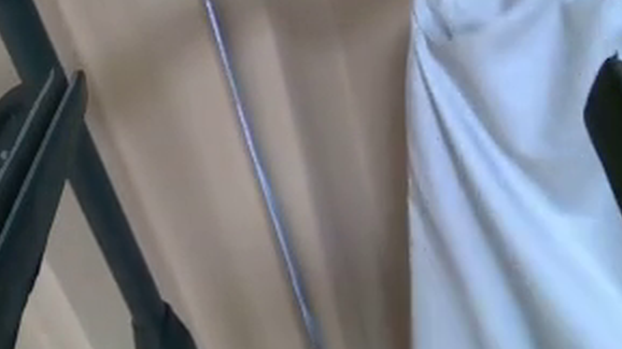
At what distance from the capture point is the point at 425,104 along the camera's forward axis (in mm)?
554

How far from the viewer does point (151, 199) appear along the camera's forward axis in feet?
2.367

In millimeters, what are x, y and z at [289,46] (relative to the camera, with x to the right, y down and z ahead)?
(-20, -113, 615)

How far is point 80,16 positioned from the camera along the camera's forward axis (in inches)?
23.00

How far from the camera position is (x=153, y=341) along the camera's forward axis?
38.6cm

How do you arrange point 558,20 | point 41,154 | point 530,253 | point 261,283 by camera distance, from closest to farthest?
point 41,154 → point 558,20 → point 530,253 → point 261,283

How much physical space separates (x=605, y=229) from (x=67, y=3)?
0.463 metres

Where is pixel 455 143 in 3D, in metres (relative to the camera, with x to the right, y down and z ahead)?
(0.111, -0.025, 0.557)

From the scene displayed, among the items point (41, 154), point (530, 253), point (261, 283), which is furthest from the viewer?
point (261, 283)

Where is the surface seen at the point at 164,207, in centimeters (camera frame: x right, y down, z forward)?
(-15.2, 3.3, 72.6)

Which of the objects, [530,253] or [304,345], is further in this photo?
[304,345]

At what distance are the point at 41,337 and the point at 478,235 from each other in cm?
45.5

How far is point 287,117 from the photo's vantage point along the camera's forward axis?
64.5 centimetres

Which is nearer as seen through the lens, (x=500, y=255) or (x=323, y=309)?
(x=500, y=255)

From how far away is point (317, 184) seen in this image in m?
0.714

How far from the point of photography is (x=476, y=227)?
1.964 feet

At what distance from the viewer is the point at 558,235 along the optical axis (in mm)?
559

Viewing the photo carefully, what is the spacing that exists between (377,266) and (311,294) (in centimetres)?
8.7

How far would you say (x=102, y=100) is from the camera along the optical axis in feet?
2.117

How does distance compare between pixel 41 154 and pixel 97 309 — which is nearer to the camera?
pixel 41 154

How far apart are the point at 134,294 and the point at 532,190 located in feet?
1.060

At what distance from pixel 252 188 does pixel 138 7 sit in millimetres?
208

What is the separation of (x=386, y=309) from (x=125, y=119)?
15.88 inches
